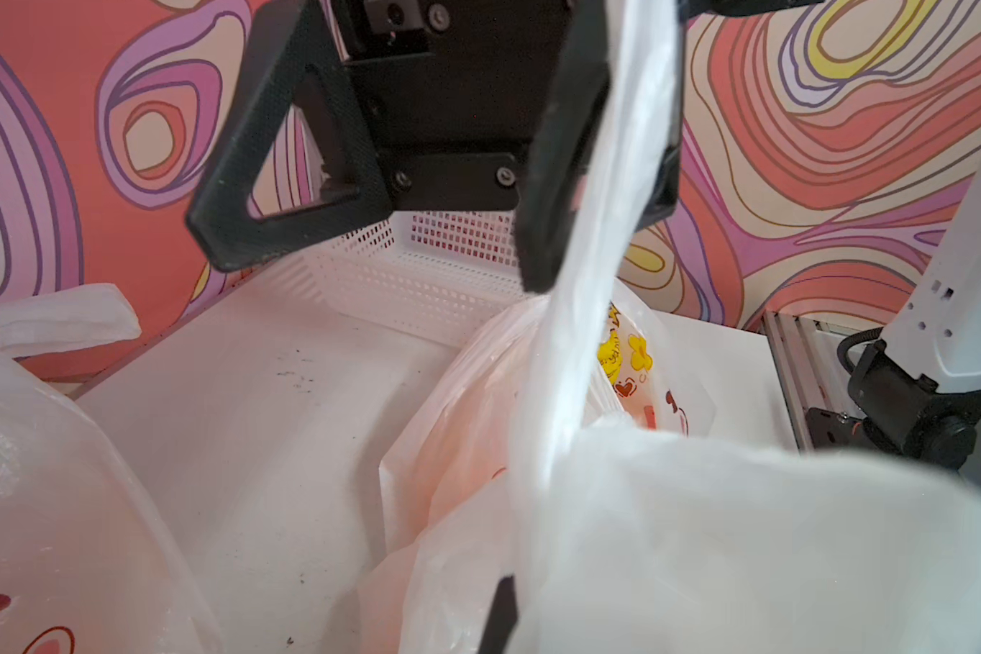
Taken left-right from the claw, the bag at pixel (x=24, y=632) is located 23 centimetres left.
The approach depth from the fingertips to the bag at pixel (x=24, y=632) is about 8 centimetres.
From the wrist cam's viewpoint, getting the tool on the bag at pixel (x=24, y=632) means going down.
